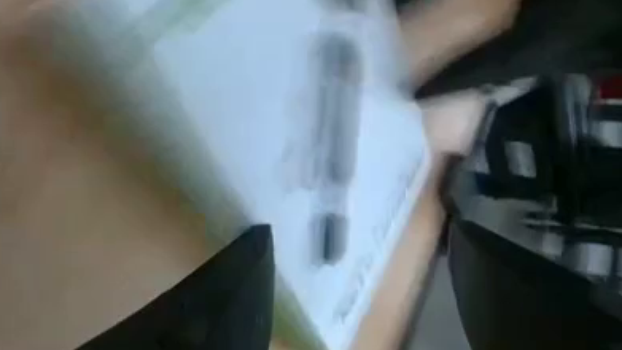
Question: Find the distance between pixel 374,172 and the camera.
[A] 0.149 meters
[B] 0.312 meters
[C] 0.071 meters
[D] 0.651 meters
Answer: [A] 0.149 meters

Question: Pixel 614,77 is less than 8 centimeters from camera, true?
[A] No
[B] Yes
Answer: [A] No

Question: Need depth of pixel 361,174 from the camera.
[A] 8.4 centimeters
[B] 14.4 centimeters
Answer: [B] 14.4 centimeters

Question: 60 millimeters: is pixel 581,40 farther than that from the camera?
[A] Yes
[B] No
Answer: [A] Yes

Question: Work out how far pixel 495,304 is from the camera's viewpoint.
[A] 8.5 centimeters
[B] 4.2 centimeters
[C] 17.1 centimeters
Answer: [A] 8.5 centimeters

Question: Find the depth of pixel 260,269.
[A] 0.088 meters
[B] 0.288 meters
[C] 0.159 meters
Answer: [A] 0.088 meters

